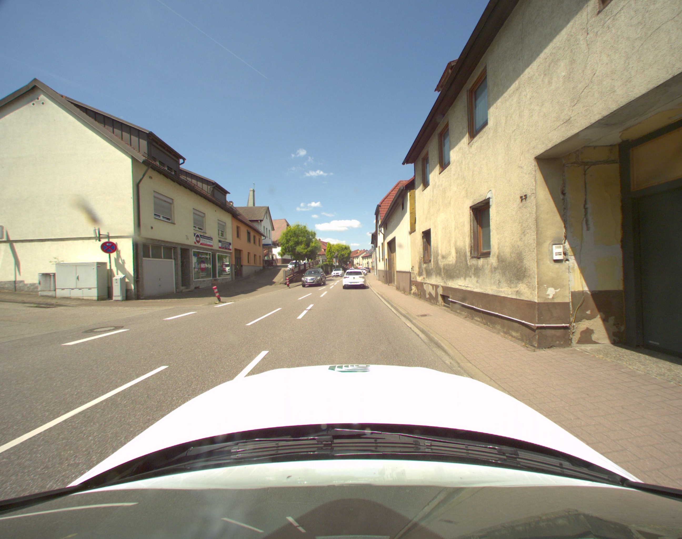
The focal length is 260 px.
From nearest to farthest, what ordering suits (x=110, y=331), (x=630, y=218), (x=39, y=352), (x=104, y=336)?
(x=630, y=218)
(x=39, y=352)
(x=104, y=336)
(x=110, y=331)

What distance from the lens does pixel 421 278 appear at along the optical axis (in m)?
10.4

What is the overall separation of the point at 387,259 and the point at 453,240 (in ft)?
44.3

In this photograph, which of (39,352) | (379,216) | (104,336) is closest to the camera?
(39,352)

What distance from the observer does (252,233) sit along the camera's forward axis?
33.6 meters

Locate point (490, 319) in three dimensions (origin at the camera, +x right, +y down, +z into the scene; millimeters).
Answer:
(3050, 1077, 5365)

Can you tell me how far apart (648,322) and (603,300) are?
553 millimetres

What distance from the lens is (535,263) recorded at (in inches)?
163

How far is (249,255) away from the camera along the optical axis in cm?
3199

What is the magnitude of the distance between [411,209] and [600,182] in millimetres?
8410

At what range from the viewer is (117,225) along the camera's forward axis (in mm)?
12517

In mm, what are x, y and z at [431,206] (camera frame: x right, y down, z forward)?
(3012, -2115, 8928)

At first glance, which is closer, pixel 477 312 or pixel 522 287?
pixel 522 287

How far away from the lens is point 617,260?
4111mm

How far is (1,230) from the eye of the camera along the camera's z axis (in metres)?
12.6

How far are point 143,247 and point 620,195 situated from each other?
1809 cm

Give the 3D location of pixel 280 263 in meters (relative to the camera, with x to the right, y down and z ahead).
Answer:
(-14.45, -1.02, 56.11)

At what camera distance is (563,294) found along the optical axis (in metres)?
4.09

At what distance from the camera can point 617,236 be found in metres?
4.10

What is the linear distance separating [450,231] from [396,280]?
38.3ft

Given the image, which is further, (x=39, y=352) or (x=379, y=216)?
(x=379, y=216)

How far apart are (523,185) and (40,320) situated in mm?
13978

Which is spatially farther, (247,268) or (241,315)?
(247,268)
